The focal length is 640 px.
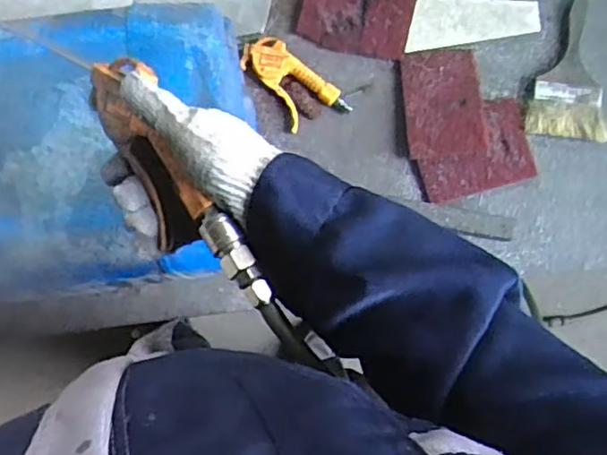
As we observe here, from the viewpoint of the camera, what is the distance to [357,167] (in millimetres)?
878

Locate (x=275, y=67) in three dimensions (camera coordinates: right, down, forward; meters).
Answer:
(-0.038, -0.217, 0.869)

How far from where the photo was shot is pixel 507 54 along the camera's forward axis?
0.910 m

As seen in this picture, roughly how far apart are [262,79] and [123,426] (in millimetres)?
680

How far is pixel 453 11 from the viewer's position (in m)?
0.899

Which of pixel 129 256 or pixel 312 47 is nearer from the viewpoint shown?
pixel 129 256

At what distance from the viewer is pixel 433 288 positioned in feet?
1.076

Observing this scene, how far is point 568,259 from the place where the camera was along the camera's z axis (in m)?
0.878

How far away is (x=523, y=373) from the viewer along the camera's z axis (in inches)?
12.07

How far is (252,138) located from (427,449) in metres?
0.238

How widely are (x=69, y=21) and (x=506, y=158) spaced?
0.576 m

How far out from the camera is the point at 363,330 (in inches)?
13.99

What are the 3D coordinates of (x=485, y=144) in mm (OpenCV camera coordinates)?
(248, -113, 869)

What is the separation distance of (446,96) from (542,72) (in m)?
0.150

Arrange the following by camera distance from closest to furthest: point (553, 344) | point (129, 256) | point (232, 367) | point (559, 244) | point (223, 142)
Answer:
point (232, 367) → point (553, 344) → point (223, 142) → point (129, 256) → point (559, 244)

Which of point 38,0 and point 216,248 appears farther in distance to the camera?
point 38,0

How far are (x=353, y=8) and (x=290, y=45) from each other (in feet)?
0.328

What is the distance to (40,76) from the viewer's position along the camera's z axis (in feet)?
2.115

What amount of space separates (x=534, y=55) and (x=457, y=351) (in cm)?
70.9

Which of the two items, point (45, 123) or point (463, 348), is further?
point (45, 123)

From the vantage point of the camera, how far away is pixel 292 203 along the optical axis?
0.368 meters

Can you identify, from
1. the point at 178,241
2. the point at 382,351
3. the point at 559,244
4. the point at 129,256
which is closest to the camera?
the point at 382,351

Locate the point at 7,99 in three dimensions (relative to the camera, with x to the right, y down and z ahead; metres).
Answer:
(-0.298, -0.129, 0.644)
